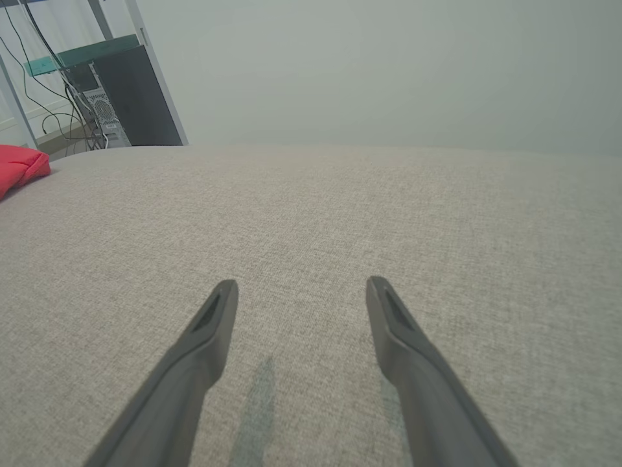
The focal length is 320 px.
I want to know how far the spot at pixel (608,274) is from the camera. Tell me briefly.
It's roughly 136 millimetres from the lens.
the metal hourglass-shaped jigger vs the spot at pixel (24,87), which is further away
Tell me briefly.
I can't tell, because I don't see any metal hourglass-shaped jigger.
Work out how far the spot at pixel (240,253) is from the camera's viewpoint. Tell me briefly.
About 180 millimetres.
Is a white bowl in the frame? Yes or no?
No
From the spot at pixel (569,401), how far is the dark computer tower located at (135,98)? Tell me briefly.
Straight line: 1766 millimetres.
